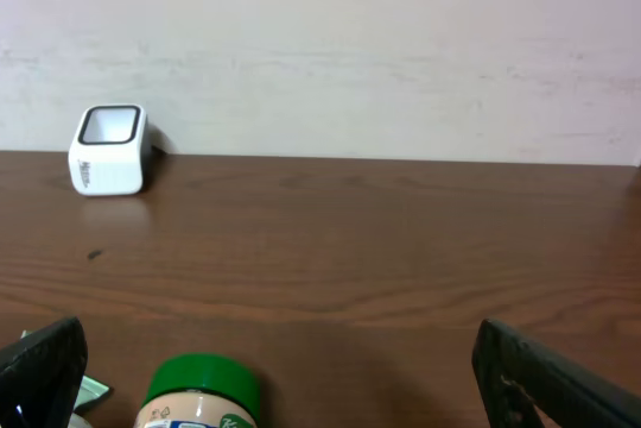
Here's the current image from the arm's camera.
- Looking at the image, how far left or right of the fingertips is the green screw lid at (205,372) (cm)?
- Left 3.7 cm
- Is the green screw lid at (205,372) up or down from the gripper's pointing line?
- Down
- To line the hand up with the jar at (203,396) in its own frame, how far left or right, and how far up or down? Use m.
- Left 0.037 m, down 0.094 m
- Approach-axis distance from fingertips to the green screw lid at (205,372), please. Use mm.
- 79 mm
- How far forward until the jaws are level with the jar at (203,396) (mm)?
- 66 mm
